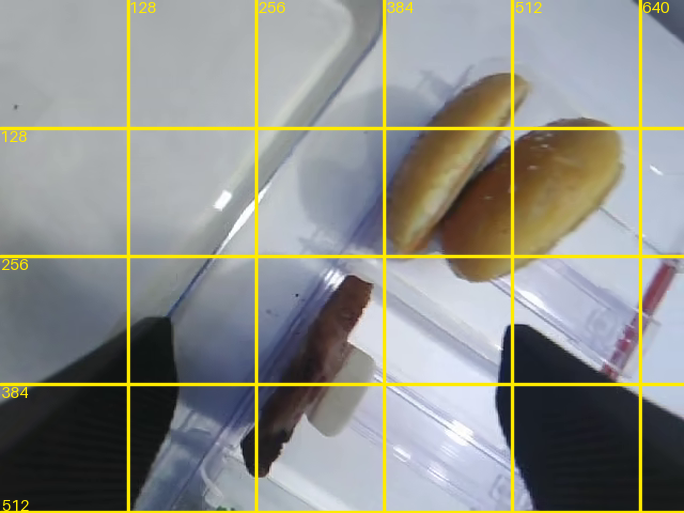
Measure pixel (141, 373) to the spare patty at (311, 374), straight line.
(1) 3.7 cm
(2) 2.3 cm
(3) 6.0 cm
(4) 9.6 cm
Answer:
(4) 9.6 cm
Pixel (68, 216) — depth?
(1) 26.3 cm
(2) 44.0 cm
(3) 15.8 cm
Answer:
(1) 26.3 cm
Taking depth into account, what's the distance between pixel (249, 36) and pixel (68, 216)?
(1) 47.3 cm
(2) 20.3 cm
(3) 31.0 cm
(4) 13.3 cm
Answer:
(4) 13.3 cm
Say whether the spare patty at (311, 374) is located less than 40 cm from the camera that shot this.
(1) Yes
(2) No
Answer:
(1) Yes
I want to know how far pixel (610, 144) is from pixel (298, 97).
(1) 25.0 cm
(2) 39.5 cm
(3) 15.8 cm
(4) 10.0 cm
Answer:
(3) 15.8 cm
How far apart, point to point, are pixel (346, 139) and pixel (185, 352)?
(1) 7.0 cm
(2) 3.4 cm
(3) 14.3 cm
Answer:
(3) 14.3 cm
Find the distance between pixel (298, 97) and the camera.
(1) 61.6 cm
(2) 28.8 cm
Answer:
(2) 28.8 cm
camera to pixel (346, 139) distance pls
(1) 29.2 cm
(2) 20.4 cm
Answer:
(1) 29.2 cm
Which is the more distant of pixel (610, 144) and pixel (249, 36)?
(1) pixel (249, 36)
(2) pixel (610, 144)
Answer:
(1) pixel (249, 36)
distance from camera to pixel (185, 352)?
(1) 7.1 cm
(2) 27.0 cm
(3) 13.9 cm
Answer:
(2) 27.0 cm
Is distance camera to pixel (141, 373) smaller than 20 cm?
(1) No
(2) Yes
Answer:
(2) Yes
